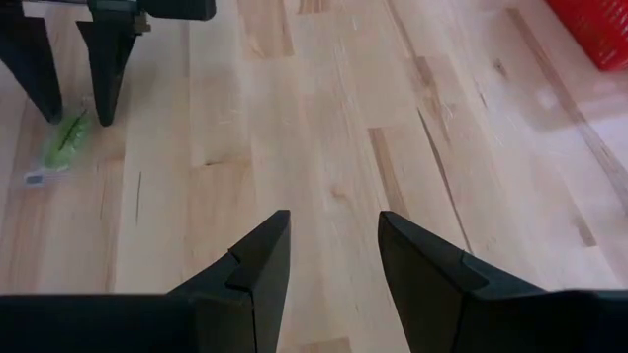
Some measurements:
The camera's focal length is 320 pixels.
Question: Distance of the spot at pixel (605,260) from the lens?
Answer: Around 20.8 cm.

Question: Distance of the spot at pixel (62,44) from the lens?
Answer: Around 26.6 cm.

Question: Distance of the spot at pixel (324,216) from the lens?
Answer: Around 21.4 cm.

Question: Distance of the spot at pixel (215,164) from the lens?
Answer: Around 22.6 cm.

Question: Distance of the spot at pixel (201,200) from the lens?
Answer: Around 21.5 cm.

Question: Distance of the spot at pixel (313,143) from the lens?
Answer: Around 23.6 cm.

